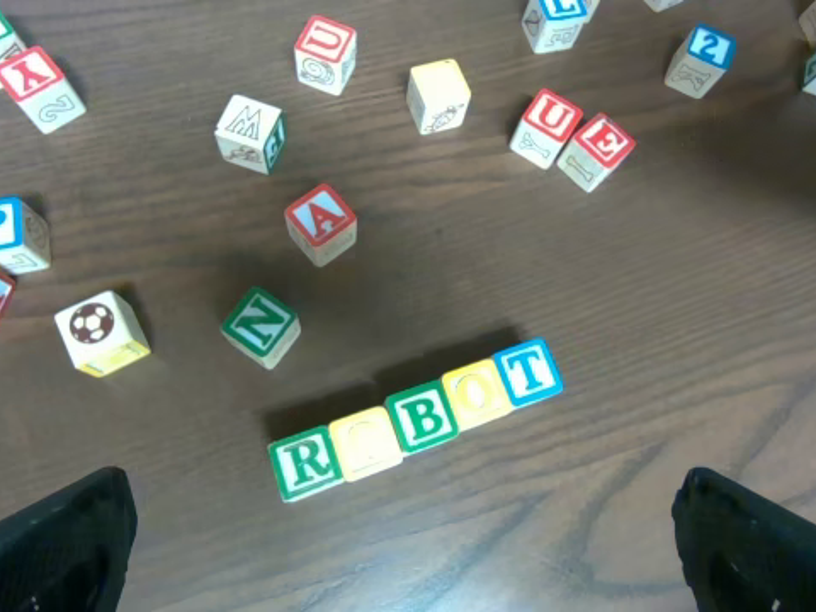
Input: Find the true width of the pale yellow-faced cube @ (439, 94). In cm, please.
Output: 3.8 centimeters
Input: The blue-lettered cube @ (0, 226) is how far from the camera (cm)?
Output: 28.3 centimeters
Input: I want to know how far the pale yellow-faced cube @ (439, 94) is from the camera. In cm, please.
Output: 33.4 centimeters
